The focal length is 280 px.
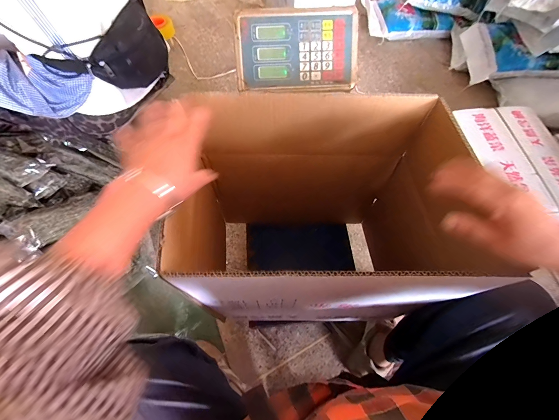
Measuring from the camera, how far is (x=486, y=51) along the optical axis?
1.186m

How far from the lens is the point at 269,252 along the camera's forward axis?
0.754 metres

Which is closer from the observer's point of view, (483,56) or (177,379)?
(177,379)

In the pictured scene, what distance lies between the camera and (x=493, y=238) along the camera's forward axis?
10.84 inches

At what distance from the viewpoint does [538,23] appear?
39.84 inches

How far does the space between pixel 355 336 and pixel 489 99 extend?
1.165 m

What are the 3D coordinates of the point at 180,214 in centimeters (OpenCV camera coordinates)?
(-14.5, 0.6, 40.8)

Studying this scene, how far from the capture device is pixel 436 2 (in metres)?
1.373

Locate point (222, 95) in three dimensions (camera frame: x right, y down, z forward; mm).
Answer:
(-87, -175, 424)

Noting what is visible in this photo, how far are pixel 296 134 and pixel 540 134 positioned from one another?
2.812 ft

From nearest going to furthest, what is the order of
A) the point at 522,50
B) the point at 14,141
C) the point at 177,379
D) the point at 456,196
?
the point at 456,196, the point at 177,379, the point at 14,141, the point at 522,50

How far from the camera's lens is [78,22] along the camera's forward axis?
63.6 centimetres

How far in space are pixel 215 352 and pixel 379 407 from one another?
544 mm

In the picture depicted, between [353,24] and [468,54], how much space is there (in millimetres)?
1035

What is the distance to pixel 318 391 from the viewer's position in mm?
399

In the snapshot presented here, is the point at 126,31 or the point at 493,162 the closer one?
the point at 126,31

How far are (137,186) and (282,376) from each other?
25.19 inches

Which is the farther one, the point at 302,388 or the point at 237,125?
the point at 237,125

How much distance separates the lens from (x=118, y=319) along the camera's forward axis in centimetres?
21.7

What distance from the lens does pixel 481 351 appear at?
378mm

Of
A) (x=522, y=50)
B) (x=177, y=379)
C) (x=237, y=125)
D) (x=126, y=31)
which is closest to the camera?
(x=177, y=379)

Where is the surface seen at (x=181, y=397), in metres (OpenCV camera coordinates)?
(-0.121, 0.232, 0.344)

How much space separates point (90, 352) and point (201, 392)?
0.217m
